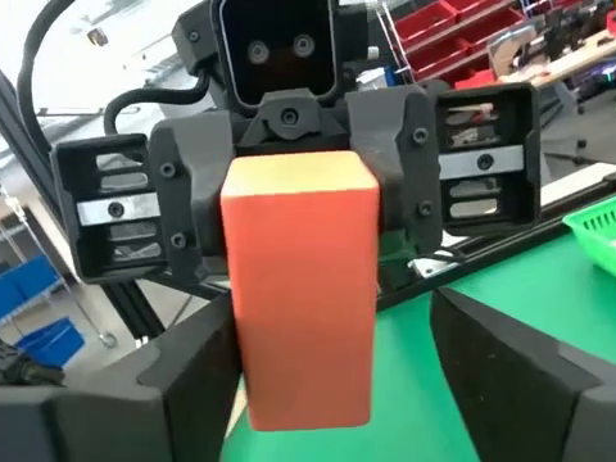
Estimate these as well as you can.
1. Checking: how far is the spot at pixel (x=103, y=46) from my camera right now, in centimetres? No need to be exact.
398
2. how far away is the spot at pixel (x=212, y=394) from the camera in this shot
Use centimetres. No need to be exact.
8
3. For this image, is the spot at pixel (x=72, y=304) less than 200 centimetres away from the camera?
nope
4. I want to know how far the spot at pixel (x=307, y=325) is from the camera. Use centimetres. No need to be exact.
9
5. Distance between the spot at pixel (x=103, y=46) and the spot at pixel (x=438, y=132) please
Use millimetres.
4689
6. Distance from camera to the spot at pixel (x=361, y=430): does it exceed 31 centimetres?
yep
